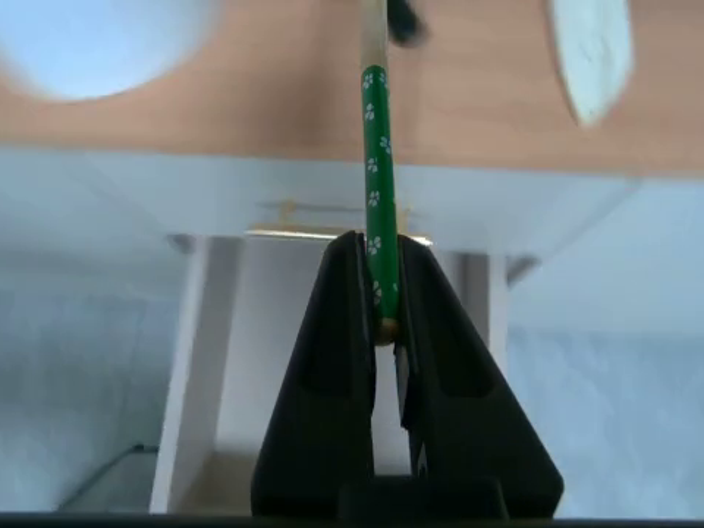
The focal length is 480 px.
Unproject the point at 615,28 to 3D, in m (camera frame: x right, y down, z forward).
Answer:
(0.153, -0.137, 0.278)

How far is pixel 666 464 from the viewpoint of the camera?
92.8 centimetres

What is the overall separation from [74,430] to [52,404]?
7.5 centimetres

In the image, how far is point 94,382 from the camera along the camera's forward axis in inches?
38.40

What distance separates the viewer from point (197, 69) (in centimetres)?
30.4

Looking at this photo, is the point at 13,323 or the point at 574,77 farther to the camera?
the point at 13,323

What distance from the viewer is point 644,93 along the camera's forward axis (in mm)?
295

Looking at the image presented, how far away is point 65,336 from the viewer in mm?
1000

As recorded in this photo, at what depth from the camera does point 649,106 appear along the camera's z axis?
0.292m

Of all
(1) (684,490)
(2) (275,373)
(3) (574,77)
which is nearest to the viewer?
(3) (574,77)

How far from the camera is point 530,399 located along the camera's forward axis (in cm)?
95.7

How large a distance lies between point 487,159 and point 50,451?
106.7 centimetres

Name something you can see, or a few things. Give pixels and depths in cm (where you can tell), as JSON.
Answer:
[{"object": "chopstick", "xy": [377, 162]}, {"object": "white spoon", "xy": [593, 59], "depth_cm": 27.8}]

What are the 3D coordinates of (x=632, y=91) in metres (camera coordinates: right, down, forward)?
(0.172, -0.106, 0.295)

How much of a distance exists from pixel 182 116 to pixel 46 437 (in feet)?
3.156

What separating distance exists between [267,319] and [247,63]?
379 mm

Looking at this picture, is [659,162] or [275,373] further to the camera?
[275,373]

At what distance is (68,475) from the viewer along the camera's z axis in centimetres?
94.7
